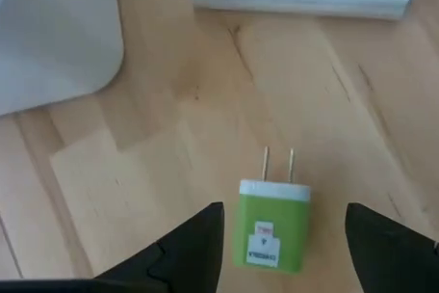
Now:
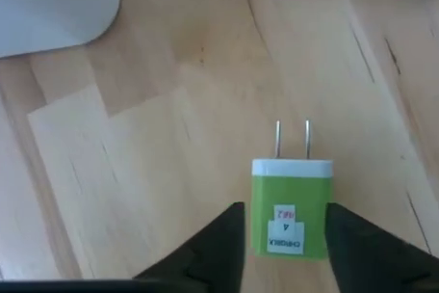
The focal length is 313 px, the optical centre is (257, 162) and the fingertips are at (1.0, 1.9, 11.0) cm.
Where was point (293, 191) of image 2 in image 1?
[273, 210]
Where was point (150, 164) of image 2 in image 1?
[158, 191]
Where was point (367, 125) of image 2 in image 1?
[348, 144]
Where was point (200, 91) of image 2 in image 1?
[198, 123]
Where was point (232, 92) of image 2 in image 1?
[226, 122]
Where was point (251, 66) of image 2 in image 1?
[241, 97]
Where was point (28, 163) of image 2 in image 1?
[51, 199]
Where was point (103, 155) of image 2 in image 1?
[117, 187]
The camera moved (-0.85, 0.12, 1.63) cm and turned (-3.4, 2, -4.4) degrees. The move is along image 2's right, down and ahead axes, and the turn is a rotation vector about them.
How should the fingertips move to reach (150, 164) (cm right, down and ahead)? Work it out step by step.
Same point in image 1: (158, 191)
Lens distortion: small
With the camera's turn undone = (158, 191) rotated by (3.4, -2, 4.4) degrees = (145, 164)
Disparity in x = 145 - 150 = -5 px, too small to triangulate
Estimated depth ≈ 15.8 cm
Right of the camera = (x - centre x) * depth / focal length = (150 - 257) * 15.8 / 313 = -5.4 cm
Down from the camera = (y - centre y) * depth / focal length = (164 - 162) * 15.8 / 313 = 0.1 cm
Offset = (right, down, depth) - fingertips = (-5.4, 0.1, 15.8) - (1.0, 1.9, 11.0) = (-6.4, -1.8, 4.8) cm
Would the fingertips close on that exact spot? no
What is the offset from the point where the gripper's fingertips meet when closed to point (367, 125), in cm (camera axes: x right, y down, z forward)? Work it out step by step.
Same point in image 1: (348, 144)
Lens distortion: small
With the camera's turn undone = (348, 144) rotated by (3.4, -2, 4.4) degrees = (338, 132)
Disparity in x = 338 - 367 = -29 px
Pixels from centre = 338 - 257 = 81 px
Depth = (focal length * move right - pixels from centre * move ahead) / disparity = (313 * (-0.85) - 81 * 1.63) / (-29) = (-266.05 - 132.03) / (-29) = -398.08 / (-29) = 13.7 cm
Right of the camera = (x - centre x) * depth / focal length = (367 - 257) * 13.7 / 313 = 4.8 cm
Down from the camera = (y - centre y) * depth / focal length = (125 - 162) * 13.7 / 313 = -1.6 cm
Offset = (right, down, depth) - fingertips = (4.8, -1.6, 13.7) - (1.0, 1.9, 11.0) = (3.8, -3.5, 2.7) cm
Would the fingertips close on that exact spot? no
